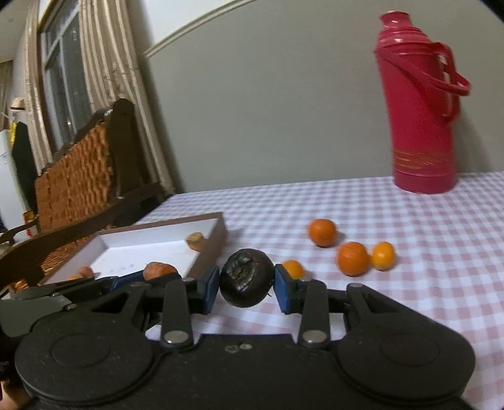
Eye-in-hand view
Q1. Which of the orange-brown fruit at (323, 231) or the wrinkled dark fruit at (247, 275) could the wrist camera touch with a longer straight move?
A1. the orange-brown fruit

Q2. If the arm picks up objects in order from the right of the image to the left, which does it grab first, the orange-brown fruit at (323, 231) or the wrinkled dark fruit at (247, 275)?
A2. the orange-brown fruit

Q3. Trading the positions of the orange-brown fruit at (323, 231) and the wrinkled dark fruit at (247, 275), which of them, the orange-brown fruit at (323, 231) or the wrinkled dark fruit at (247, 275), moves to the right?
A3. the wrinkled dark fruit

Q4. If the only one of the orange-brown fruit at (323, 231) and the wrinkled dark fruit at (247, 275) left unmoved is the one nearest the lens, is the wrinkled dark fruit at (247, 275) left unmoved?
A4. yes

